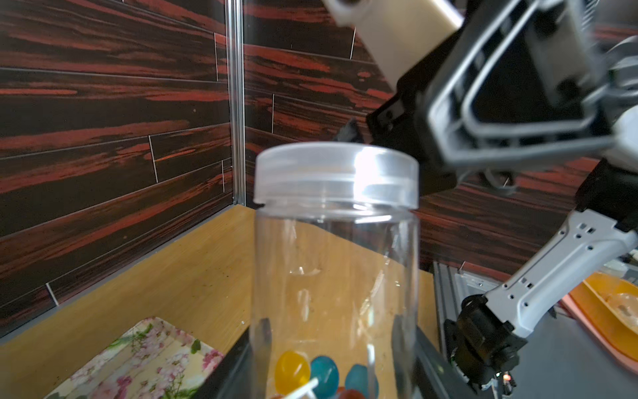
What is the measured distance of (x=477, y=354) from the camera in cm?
38.6

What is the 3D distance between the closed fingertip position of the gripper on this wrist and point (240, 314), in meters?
0.436

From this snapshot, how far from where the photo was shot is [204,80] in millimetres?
598

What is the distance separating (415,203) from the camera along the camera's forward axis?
0.071 m

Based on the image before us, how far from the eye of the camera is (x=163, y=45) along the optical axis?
0.479 meters

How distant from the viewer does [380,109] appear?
0.156 metres

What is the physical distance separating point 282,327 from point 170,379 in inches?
16.82

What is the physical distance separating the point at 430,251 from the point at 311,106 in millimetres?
552

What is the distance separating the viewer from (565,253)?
0.321 metres

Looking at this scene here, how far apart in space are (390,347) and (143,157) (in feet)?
2.054

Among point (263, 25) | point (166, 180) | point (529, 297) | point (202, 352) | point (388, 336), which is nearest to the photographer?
point (388, 336)

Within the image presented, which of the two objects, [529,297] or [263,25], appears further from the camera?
[263,25]

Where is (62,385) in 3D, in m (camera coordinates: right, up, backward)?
(-0.375, -0.243, -0.317)

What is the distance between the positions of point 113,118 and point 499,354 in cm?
78.1

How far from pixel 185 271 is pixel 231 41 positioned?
23.23 inches

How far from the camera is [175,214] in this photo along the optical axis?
61.8 cm

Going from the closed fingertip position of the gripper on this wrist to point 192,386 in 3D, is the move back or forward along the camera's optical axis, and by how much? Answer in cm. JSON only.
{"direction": "forward", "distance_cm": 24.7}

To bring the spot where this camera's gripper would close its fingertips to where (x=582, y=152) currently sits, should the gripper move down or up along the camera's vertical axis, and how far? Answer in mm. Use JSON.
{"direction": "up", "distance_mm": 65}

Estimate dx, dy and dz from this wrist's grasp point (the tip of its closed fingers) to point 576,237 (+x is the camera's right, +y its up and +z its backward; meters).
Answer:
(0.357, 0.003, -0.224)

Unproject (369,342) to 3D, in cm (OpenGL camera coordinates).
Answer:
(1.2, -3.7, -6.2)

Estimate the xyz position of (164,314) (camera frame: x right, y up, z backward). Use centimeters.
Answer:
(-31.6, -20.4, -43.2)

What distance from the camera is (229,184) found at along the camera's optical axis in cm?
79.7

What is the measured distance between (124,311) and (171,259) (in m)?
0.139

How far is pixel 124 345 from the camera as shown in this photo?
37.0 cm

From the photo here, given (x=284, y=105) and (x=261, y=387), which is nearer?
(x=261, y=387)

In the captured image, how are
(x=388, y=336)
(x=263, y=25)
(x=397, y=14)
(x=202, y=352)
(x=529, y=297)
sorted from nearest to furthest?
1. (x=388, y=336)
2. (x=397, y=14)
3. (x=529, y=297)
4. (x=202, y=352)
5. (x=263, y=25)

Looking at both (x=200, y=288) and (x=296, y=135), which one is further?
(x=296, y=135)
